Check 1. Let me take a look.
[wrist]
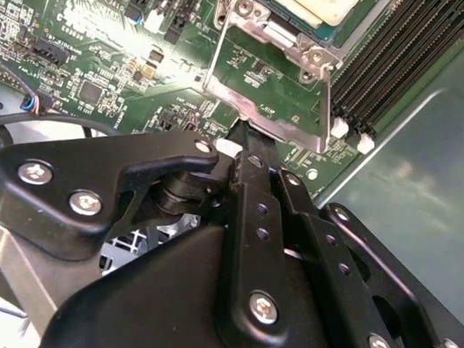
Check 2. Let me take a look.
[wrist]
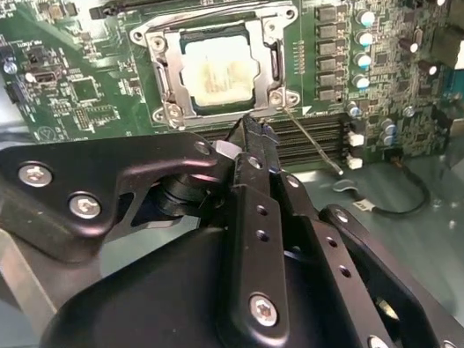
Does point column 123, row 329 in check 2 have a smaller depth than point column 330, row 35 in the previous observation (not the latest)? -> Yes
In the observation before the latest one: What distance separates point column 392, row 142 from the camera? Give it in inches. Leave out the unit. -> 8.2
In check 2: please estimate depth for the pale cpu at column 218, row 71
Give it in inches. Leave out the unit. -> 8.6
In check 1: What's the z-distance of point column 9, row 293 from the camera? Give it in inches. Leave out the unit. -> 3.0
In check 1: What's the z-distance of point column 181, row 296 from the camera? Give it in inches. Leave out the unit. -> 2.6
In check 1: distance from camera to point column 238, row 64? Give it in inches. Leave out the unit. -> 7.5
